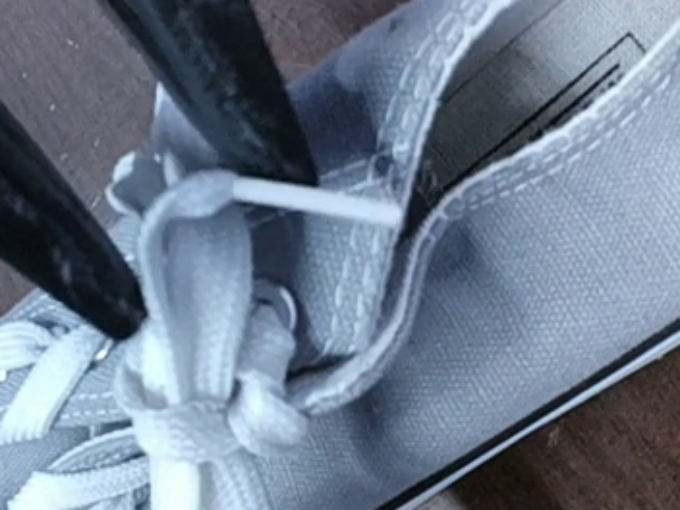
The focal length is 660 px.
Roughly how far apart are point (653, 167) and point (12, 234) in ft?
0.269

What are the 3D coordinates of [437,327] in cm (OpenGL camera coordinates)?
(1.5, -1.1, -9.8)

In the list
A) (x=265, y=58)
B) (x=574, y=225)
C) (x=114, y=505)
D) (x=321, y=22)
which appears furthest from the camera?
(x=321, y=22)

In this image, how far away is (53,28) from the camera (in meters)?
0.193

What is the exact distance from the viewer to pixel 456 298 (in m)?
0.097

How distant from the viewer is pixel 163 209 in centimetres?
7.0

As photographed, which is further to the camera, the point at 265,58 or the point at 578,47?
the point at 578,47

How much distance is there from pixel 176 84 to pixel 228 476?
0.049 meters

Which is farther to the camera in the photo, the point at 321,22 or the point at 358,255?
the point at 321,22

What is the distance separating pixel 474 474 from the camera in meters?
0.129

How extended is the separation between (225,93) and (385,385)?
54mm

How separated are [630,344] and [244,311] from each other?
0.195 ft

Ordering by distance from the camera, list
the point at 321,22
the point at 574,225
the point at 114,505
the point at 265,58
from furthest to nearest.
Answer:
1. the point at 321,22
2. the point at 114,505
3. the point at 574,225
4. the point at 265,58

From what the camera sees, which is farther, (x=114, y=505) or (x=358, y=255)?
(x=114, y=505)

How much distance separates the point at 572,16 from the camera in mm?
107

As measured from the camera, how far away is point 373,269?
0.078 m

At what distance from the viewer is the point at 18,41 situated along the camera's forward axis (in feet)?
0.655

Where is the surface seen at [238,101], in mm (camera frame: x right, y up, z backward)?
(-10, 16, -66)

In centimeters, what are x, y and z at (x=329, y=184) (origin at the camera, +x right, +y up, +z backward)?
(-0.1, 0.9, -8.2)

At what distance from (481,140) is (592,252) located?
0.098 feet

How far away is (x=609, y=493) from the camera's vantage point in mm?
118

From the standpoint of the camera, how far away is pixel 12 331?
11.5cm

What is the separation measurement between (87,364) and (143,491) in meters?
0.031
